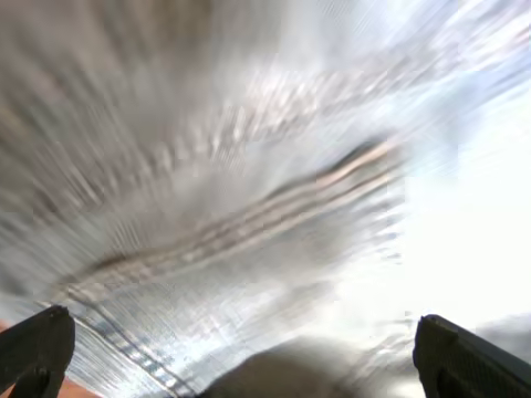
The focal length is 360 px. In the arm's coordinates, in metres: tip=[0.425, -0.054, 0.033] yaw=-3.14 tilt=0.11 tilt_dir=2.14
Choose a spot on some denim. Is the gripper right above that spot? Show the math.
Denim: at (190, 167)
Where the gripper would land: (238, 233)
Gap right in the image ~ -0.015 m
Gap up in the image ~ 0.027 m
Image right, in the arm's axes = (cos(yaw), sin(yaw)) = (cos(-3.14), sin(-3.14)) = (-1.000, -0.002)
Image up, in the arm's axes = (-sin(yaw), cos(yaw)) = (0.002, -1.000)
Move = gap right * image right + gap up * image up = -0.015 * (-1.000, -0.002) + 0.027 * (0.002, -1.000) = (0.015, -0.027) m
Goal = tip + move = (0.425, -0.054) + (0.015, -0.027) = (0.440, -0.081) m
Length of the move = sqrt(0.015**2 + (-0.027)**2) = 0.031 m
Lined up (within 0.02 m)? 0.031 >= 0.02, so no
